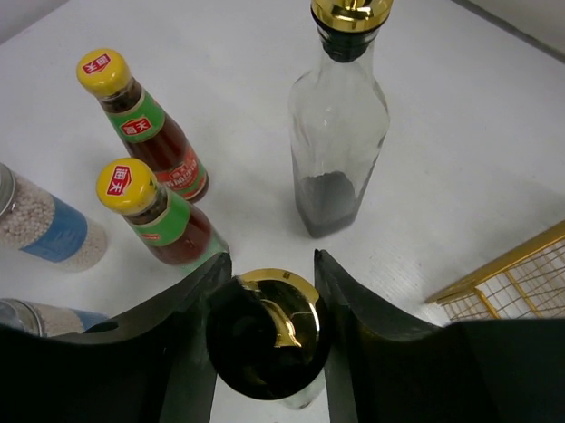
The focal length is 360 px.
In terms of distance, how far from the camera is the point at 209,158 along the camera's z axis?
42.2cm

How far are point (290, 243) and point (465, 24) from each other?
379 mm

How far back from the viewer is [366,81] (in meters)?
0.186

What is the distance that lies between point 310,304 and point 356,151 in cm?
14.1

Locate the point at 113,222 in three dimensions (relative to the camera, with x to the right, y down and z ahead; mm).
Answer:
(-189, 12, 401)

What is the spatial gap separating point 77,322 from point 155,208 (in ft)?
0.413

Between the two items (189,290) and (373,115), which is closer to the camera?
(189,290)

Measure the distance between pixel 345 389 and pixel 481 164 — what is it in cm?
39.9

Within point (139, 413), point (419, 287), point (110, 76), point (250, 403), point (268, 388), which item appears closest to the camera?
point (139, 413)

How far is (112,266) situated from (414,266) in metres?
0.315

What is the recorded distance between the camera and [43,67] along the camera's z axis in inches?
19.43

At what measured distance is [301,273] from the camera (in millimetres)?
366

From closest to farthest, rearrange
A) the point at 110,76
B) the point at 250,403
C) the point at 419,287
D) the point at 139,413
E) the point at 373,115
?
the point at 139,413, the point at 373,115, the point at 110,76, the point at 250,403, the point at 419,287

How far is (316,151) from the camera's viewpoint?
0.733 ft

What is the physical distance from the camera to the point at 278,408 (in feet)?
1.060

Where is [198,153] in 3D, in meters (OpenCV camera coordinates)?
(-0.100, -0.069, 0.426)

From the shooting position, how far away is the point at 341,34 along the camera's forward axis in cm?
15.2

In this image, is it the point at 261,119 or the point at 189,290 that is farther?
the point at 261,119

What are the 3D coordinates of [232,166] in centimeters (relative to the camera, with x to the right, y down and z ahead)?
(-5.8, -5.3, 41.7)

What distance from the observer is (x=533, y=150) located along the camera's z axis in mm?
398

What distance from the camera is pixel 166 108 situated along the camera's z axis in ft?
1.487

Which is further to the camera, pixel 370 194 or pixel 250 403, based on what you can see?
pixel 370 194

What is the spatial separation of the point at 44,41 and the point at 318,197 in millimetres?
494
